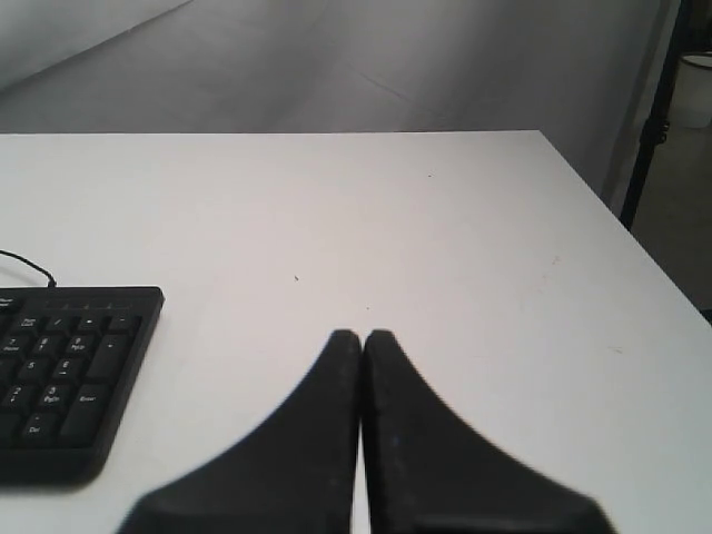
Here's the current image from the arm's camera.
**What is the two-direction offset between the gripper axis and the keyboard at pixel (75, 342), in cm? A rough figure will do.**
You'd move 17 cm to the left and 10 cm down.

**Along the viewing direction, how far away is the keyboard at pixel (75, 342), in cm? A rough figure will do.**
That's 34 cm.

